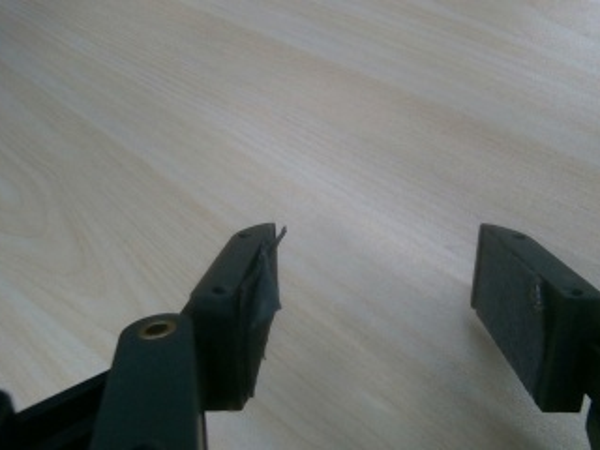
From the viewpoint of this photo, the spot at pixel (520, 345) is 0.076 m away.
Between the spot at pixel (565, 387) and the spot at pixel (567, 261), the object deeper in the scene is the spot at pixel (567, 261).
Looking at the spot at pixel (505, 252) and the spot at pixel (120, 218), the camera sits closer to the spot at pixel (505, 252).
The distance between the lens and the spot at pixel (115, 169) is 0.183 m.
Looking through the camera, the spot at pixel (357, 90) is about 0.165 m away.
